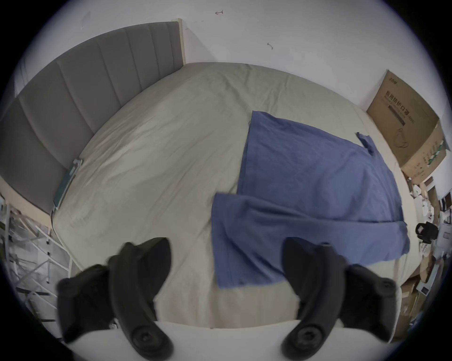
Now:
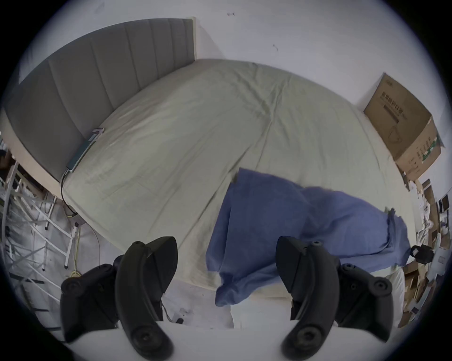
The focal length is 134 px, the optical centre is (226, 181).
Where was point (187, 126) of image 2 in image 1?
[158, 162]
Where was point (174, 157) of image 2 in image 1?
[143, 209]
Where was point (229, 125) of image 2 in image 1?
[207, 158]
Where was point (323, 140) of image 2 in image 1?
[326, 164]
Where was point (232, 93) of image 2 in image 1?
[216, 107]
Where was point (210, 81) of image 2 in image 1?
[193, 92]
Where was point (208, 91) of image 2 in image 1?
[189, 107]
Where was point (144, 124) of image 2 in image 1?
[116, 158]
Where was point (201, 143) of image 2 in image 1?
[171, 189]
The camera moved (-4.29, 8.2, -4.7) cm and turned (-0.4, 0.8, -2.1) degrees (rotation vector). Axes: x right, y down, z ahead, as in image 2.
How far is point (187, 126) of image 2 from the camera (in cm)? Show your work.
Same point in image 1: (158, 162)
Lens distortion: too large to triangulate
Depth ≈ 27.7 cm
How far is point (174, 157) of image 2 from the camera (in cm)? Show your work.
Same point in image 1: (143, 209)
Lens distortion: too large to triangulate
Depth ≈ 23.0 cm
